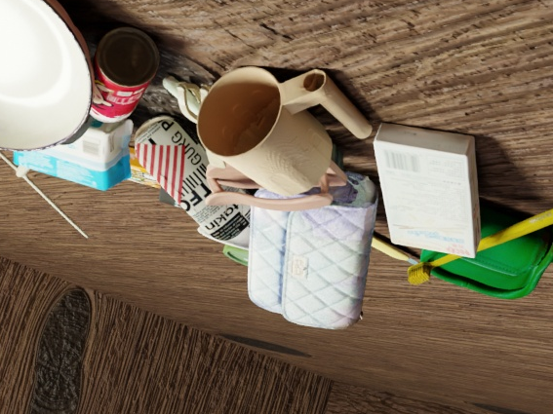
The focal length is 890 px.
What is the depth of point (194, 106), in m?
0.84
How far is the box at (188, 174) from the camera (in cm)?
98.7
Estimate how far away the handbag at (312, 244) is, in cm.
99.1
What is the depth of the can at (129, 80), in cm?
80.6
